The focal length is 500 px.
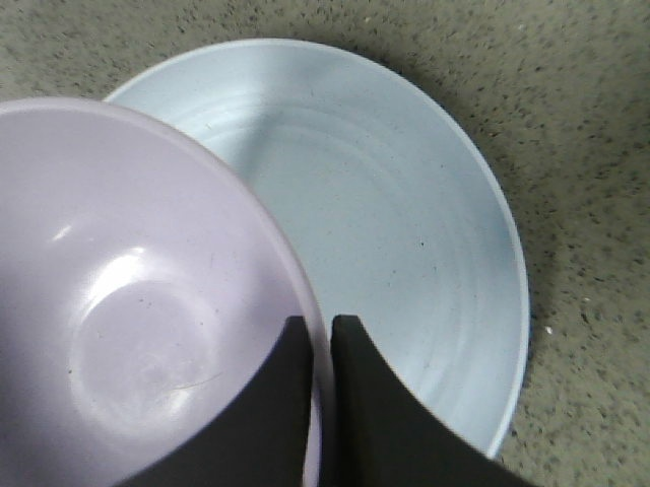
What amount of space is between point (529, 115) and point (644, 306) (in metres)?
0.092

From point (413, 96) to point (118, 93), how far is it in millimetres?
131

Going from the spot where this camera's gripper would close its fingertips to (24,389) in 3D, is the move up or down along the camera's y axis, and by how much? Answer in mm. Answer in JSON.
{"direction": "down", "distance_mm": 19}

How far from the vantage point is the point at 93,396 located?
0.155 meters

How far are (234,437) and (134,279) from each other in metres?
0.103

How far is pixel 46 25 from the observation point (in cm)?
28.2

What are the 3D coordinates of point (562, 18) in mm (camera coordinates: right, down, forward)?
(107, -94, 226)

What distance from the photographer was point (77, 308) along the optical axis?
16.0 cm

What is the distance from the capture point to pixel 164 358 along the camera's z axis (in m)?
0.155

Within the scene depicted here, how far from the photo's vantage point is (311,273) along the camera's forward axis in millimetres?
213

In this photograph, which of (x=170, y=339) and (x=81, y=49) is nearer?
(x=170, y=339)

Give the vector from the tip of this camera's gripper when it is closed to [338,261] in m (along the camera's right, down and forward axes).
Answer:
(0.006, -0.016, 0.093)

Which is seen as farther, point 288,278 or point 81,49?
point 81,49

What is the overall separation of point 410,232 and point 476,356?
0.184 ft

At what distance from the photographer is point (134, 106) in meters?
0.229

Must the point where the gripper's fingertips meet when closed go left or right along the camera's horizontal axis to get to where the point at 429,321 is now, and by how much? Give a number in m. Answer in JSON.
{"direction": "right", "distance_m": 0.043}

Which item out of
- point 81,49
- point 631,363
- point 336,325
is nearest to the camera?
point 336,325

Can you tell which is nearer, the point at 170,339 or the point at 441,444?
the point at 441,444

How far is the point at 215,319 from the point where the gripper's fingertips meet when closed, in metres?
0.047

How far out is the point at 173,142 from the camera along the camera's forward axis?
0.393 feet

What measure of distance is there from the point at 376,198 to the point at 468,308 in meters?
0.060

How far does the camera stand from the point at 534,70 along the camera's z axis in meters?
0.225

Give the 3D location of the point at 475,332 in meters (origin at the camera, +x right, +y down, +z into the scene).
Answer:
(0.060, 0.042, 0.199)

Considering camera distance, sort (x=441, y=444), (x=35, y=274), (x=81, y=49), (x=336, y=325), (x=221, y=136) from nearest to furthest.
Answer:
(x=441, y=444), (x=336, y=325), (x=35, y=274), (x=221, y=136), (x=81, y=49)

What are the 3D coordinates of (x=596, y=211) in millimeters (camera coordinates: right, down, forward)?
(114, -7, 211)

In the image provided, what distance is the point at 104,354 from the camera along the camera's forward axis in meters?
0.157

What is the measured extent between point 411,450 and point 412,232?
15.2 centimetres
